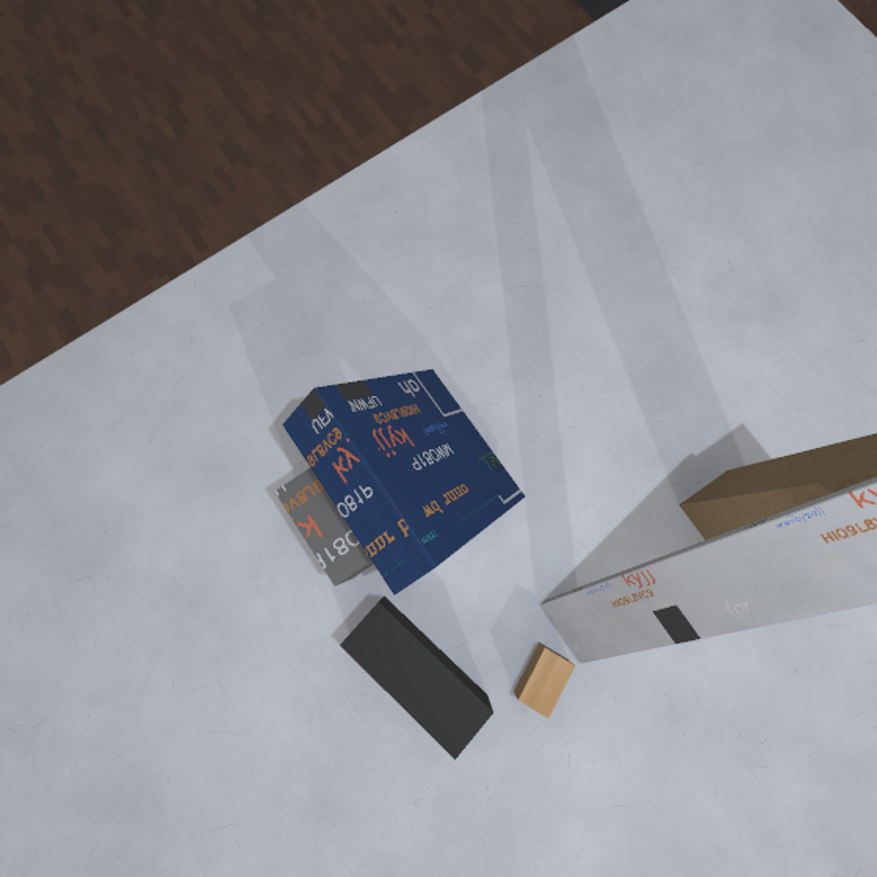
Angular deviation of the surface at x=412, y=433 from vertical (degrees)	38°
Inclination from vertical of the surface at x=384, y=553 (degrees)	52°
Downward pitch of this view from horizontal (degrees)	79°
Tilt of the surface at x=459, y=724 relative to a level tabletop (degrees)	0°
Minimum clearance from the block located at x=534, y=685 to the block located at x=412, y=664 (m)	0.017 m
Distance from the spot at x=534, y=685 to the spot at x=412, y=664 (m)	0.077 m
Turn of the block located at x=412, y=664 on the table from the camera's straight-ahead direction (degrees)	49°
